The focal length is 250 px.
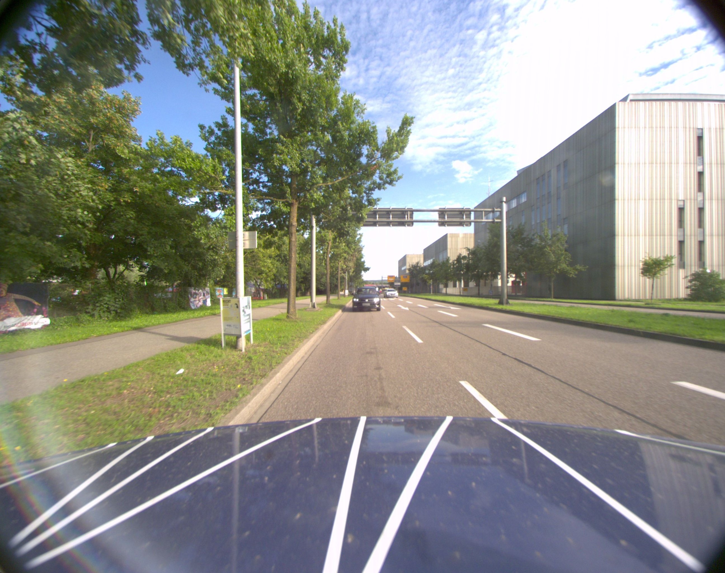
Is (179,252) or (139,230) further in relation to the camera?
(179,252)

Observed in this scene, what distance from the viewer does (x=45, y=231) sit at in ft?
23.9

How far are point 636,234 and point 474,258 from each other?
72.9ft

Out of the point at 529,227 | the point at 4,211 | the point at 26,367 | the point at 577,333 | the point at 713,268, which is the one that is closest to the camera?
the point at 26,367

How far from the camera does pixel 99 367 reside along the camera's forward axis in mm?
5090

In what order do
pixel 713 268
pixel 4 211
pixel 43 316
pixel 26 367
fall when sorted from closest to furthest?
pixel 26 367 < pixel 4 211 < pixel 43 316 < pixel 713 268

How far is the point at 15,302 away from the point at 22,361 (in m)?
5.25

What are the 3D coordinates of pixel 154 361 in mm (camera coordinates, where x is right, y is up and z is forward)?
(-4677, -1593, 5675)

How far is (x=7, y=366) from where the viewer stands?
5.07 meters

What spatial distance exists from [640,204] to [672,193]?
407 centimetres

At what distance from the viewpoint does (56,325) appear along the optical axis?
9.56 m

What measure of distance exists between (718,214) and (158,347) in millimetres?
54115

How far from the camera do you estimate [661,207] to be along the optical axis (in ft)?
99.2

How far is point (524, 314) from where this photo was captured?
12248 millimetres

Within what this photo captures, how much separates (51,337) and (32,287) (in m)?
2.11

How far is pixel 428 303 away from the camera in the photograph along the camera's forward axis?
80.0 ft

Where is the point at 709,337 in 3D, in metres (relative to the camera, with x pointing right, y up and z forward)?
(8.66, -1.19, 6.38)

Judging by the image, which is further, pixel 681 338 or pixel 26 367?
pixel 681 338

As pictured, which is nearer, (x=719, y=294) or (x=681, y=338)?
(x=681, y=338)

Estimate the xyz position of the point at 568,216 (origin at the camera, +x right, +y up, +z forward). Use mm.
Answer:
(29864, 10682, 37173)

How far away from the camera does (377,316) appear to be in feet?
47.8

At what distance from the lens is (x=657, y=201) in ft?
99.0

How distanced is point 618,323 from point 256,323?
532 inches
